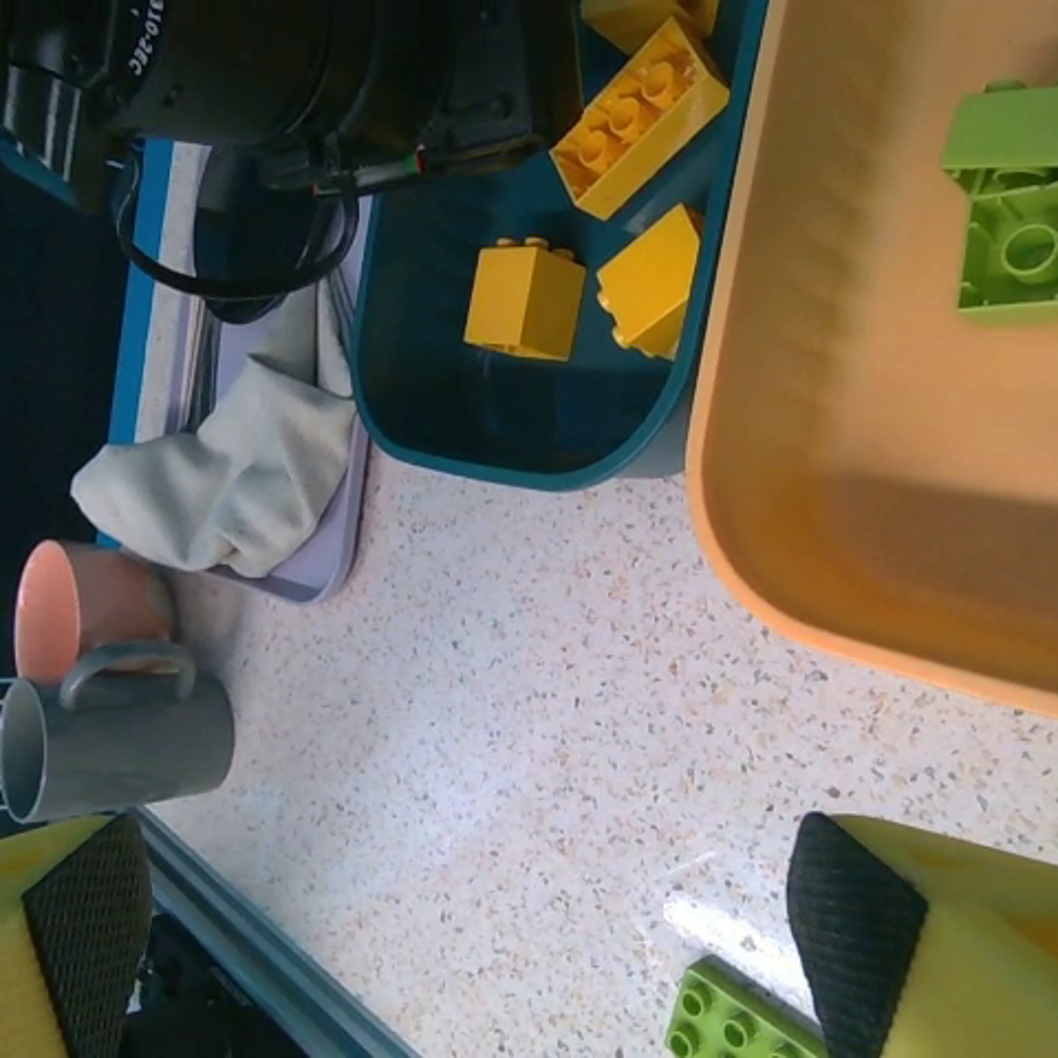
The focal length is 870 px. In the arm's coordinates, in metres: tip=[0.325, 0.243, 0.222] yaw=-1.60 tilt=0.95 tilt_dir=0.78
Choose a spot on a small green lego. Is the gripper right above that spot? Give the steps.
Small green lego: at (1041, 258)
Going straight down, the gripper lands at: (1004, 728)
Error right in the image ≈ 0.025 m
Error up in the image ≈ 0.122 m
Image right, in the arm's axes = (cos(yaw), sin(yaw)) = (cos(-1.60), sin(-1.60)) = (-0.029, -1.000)
Image up, in the arm's axes = (-sin(yaw), cos(yaw)) = (1.000, -0.029)
Move = error right * image right + error up * image up = 0.025 * (-0.029, -1.000) + 0.122 * (1.000, -0.029) = (0.121, -0.029) m
Goal = tip + move = (0.325, 0.243) + (0.121, -0.029) = (0.446, 0.214) m
Distance to move = sqrt(0.121^2 + (-0.029)^2) = 0.124 m
Lined up (within 0.02 m)? 0.124 >= 0.02, so no
